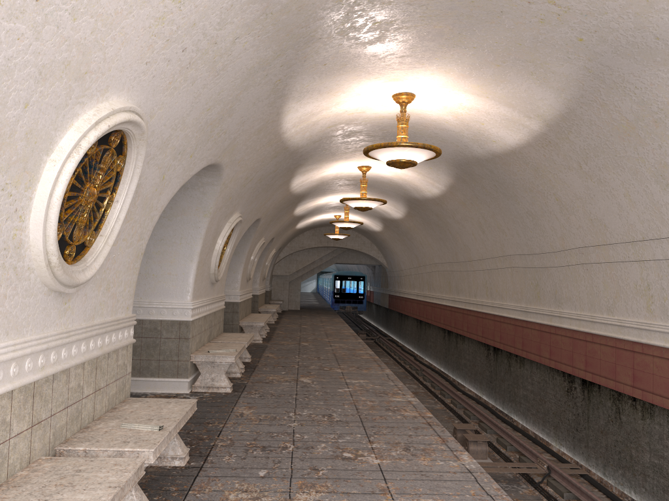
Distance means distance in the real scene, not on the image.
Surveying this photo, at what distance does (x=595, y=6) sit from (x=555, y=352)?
6074 millimetres

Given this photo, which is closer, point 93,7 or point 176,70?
point 93,7

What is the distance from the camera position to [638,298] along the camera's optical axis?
7.00 meters

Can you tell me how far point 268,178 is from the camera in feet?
31.5

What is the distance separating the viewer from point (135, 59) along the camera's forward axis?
3.30 metres

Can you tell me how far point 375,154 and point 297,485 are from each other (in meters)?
4.25

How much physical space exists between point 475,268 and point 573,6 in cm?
913

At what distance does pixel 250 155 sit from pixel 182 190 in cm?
96

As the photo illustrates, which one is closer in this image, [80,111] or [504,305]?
[80,111]

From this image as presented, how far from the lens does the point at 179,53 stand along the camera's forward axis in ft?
12.2

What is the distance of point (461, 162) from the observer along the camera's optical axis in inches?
388

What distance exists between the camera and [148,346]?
782cm

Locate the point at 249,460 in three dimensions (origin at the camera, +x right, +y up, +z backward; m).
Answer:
(-0.74, -1.83, -5.06)

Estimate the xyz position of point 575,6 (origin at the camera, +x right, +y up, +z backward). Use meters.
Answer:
(1.95, 1.98, -4.69)

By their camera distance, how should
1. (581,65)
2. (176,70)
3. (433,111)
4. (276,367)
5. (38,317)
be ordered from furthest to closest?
(276,367) → (433,111) → (581,65) → (176,70) → (38,317)

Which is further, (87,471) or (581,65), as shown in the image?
(581,65)

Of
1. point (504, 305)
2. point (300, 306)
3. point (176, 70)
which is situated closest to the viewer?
point (176, 70)

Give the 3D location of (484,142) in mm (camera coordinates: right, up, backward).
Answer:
(2204, 1589, -8515)

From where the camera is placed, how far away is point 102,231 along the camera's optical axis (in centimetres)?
398

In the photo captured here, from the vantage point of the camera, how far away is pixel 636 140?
232 inches

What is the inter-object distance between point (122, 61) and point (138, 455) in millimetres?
2358

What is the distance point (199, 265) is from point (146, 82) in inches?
185

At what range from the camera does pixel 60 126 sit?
9.71 feet
